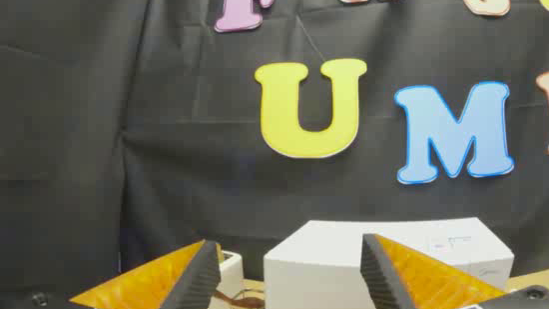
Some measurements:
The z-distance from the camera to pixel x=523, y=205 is 29 inches.
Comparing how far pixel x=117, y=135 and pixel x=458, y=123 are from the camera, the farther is pixel x=117, y=135.
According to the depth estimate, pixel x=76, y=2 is 33 inches from the camera.
